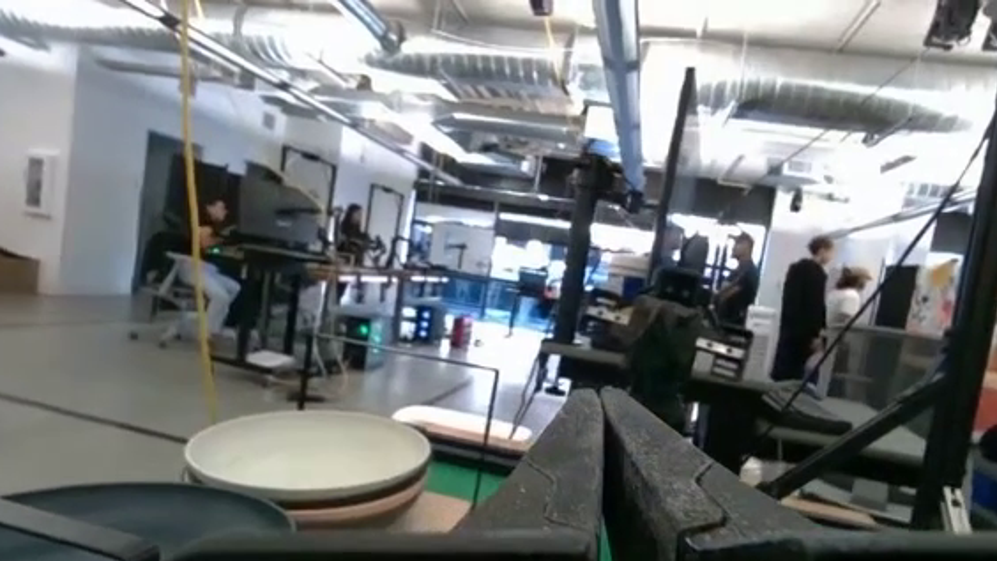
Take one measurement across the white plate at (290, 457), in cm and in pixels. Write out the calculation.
Real span ≈ 18.6 cm
Edges: (186, 456), (428, 456)
Apparent span = 428 - 186 = 242 px
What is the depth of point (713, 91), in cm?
369.5
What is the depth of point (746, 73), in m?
3.552
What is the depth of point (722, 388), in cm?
108.5
